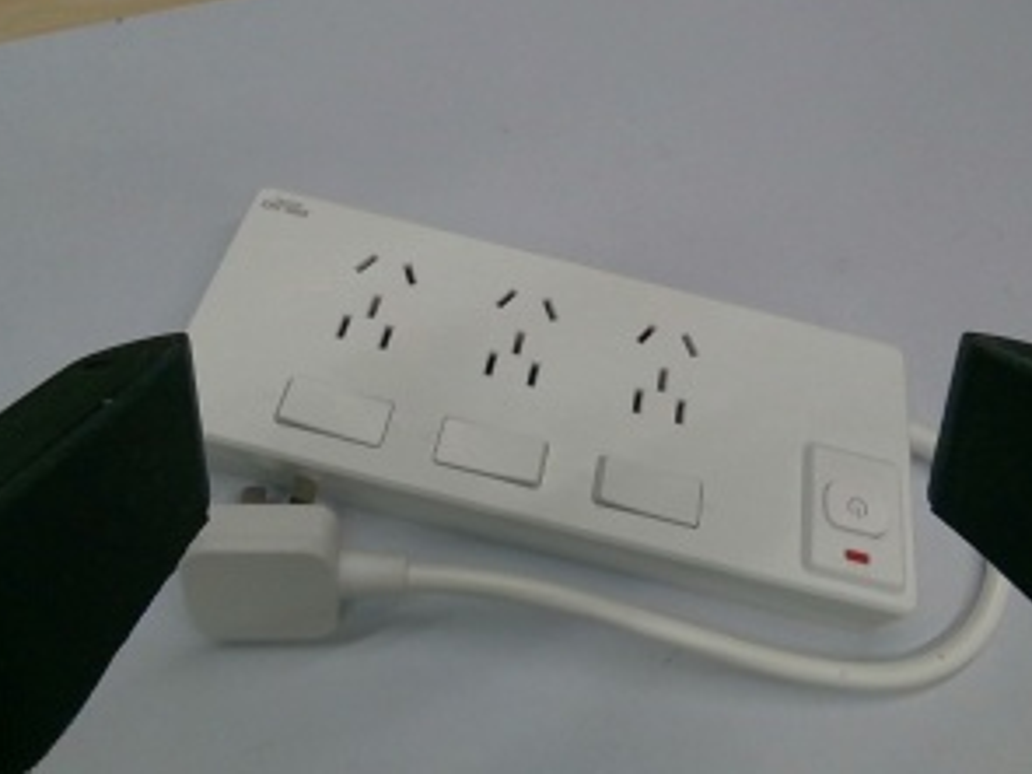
Query: How long does the strip seen at x=564, y=397 measure from end to end?
Result: about 209 mm
